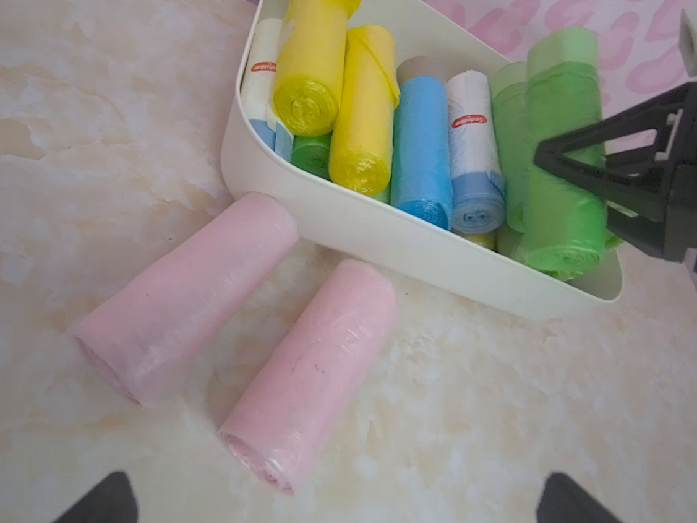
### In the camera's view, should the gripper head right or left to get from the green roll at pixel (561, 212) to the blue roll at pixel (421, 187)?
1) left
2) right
1

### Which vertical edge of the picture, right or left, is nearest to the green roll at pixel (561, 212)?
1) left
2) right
2

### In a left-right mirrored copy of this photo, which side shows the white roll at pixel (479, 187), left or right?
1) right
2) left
2

